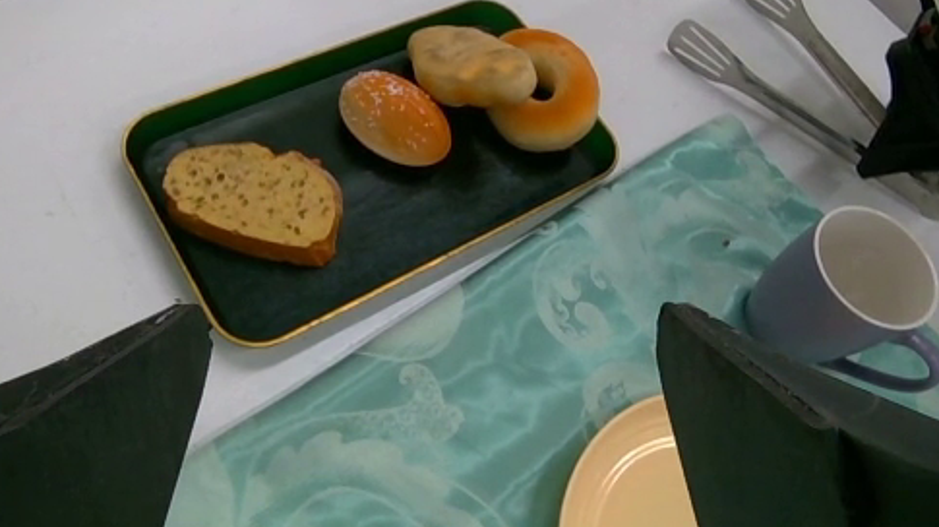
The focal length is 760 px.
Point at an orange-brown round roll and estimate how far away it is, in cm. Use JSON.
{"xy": [395, 117], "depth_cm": 49.8}
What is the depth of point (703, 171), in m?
0.582
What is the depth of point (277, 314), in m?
0.464
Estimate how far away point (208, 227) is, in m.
0.461
